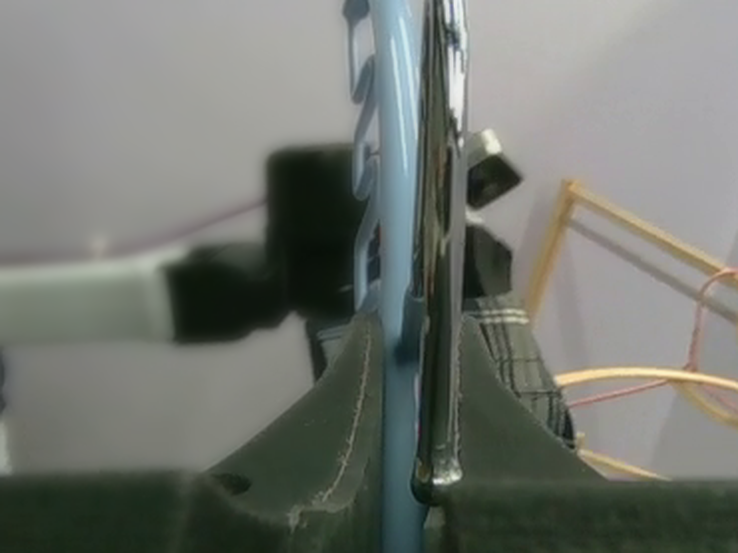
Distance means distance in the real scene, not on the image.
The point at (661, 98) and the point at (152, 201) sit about 62.1 cm from each other.
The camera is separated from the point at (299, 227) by 52.2 cm.
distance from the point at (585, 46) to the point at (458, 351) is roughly 86.8 cm
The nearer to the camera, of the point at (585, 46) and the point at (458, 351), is the point at (458, 351).
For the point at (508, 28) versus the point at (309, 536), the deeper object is the point at (508, 28).
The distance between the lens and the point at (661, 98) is 94.5 cm.
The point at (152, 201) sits 84.6 cm from the camera.
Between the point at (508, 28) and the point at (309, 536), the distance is 89.1 cm.
